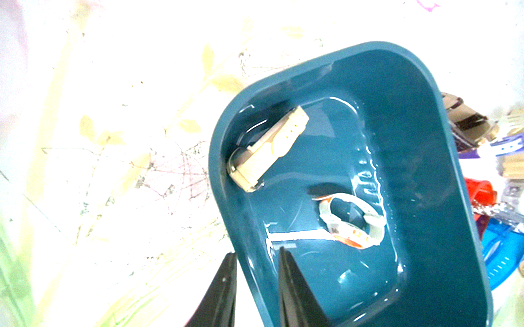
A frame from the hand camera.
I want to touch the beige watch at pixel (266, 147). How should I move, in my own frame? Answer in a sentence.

Head 0.6 centimetres to the right, 3.4 centimetres up and 6.2 centimetres forward.

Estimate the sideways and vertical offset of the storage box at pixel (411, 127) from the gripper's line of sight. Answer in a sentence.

Correction is 12.2 centimetres to the right and 4.3 centimetres up.

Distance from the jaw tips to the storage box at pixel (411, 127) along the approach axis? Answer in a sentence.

That'd be 7.9 centimetres.

